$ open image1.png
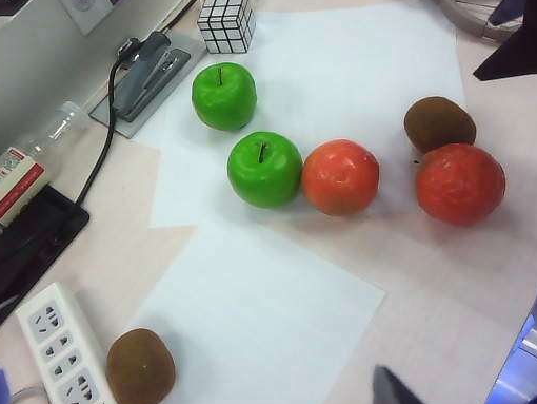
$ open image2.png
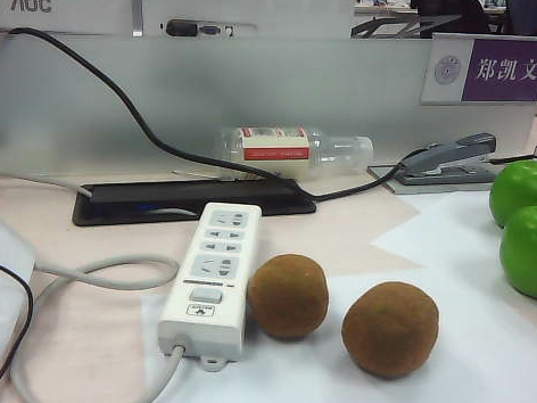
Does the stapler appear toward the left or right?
right
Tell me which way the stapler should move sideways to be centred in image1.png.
right
